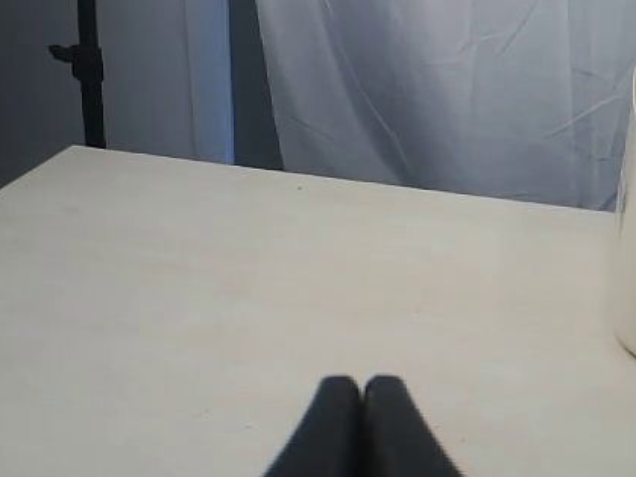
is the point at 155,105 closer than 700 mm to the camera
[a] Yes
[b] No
[b]
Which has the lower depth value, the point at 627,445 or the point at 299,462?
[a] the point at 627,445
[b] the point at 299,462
[b]
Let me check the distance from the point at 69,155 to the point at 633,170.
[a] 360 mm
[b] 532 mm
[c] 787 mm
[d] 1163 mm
[b]
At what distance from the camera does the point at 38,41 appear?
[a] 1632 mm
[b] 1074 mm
[b]
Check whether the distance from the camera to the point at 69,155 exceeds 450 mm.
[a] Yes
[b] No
[a]
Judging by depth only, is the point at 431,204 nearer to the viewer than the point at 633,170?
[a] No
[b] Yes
[a]
